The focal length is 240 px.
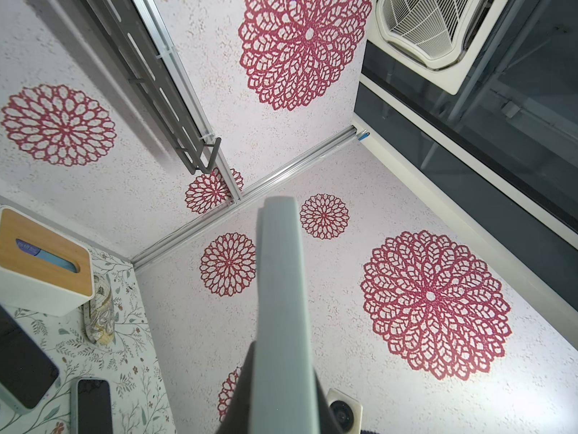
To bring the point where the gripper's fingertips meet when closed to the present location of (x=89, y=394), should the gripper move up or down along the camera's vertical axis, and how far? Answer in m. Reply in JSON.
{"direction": "down", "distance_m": 0.237}

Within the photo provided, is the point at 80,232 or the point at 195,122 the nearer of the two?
the point at 195,122

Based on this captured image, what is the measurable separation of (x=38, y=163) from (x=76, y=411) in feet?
1.446

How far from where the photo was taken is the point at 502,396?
62.9 cm

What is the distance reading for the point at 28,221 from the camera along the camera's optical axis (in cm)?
40.1

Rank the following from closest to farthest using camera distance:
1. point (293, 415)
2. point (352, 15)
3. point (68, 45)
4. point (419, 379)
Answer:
point (293, 415) → point (68, 45) → point (352, 15) → point (419, 379)

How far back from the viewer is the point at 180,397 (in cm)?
67.2

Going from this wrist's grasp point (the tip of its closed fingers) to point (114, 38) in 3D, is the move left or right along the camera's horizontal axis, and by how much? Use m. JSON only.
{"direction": "left", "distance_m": 0.259}

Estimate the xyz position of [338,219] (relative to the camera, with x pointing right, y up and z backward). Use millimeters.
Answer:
(169, -9, -853)

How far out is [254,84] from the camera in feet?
1.997

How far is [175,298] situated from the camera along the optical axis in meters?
0.793

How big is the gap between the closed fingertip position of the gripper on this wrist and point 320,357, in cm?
68.3

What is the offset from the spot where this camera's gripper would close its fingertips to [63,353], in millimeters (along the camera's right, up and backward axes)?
(-389, -173, -314)

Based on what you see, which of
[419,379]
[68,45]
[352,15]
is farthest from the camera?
[419,379]

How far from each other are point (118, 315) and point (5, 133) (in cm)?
42.1

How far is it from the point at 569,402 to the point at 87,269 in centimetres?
113.8

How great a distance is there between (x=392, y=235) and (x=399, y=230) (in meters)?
0.032

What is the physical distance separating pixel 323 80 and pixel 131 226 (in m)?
0.714

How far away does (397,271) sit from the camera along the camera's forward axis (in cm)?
77.0

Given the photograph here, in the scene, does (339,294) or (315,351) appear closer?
(315,351)

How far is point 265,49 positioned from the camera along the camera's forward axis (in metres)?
0.555

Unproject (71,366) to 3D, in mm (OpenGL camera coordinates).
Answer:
(-378, -244, -409)

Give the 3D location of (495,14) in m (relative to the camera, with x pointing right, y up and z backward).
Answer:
(1.093, 1.000, -1.317)

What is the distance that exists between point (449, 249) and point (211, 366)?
0.801 metres

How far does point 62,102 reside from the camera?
1.405 ft

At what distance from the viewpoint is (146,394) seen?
1.801ft

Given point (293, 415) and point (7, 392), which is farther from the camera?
point (7, 392)
